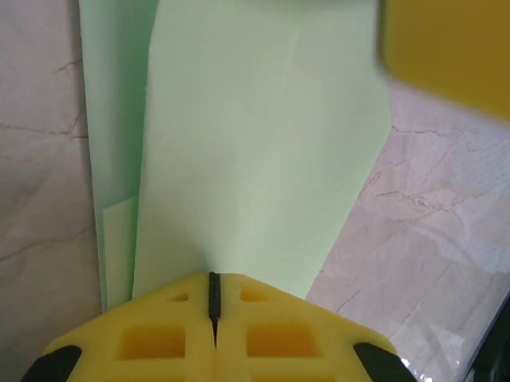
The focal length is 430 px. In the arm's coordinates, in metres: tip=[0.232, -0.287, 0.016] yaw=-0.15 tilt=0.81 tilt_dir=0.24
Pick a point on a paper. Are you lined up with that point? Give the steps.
Paper: pixel (267, 122)
Spot straight below the gripper: (203, 292)
Offset right in the image ≈ 0.020 m
Offset up in the image ≈ 0.036 m
Image right, in the arm's axes = (cos(yaw), sin(yaw)) = (cos(-0.15), sin(-0.15)) = (0.989, -0.149)
Image up, in the arm's axes = (-sin(yaw), cos(yaw)) = (0.149, 0.989)
Move = offset right × image right + offset up × image up = 0.020 × (0.989, -0.149) + 0.036 × (0.149, 0.989) = (0.025, 0.033) m
New position = tip + move = (0.232, -0.287) + (0.025, 0.033) = (0.257, -0.254) m
Length of the move = √(0.025² + 0.033²) = 0.041 m
Lined up (within 0.02 m)? 0.041 ≥ 0.02, so no
